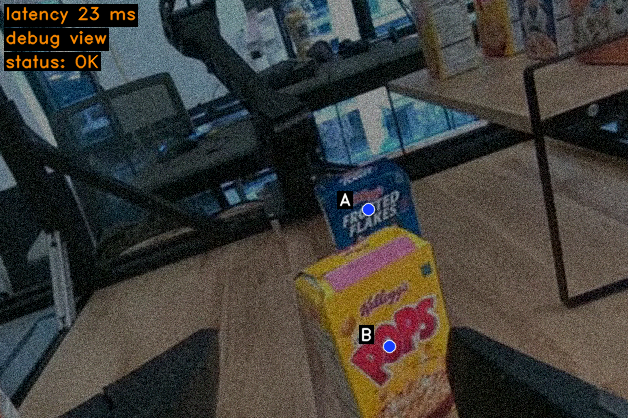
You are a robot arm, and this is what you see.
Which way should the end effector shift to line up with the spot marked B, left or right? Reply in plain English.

With respect to the fingers, the spot marked B is located on the right.

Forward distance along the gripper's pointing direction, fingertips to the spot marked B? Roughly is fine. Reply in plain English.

The gripper's remaining advance to be level with the spot marked B is 155mm.

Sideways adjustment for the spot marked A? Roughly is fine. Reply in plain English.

The lateral shift required before the jaws line up with the spot marked A is 52mm right.

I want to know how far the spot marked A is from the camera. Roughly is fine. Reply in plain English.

The camera sees the spot marked A at a depth of 421mm.

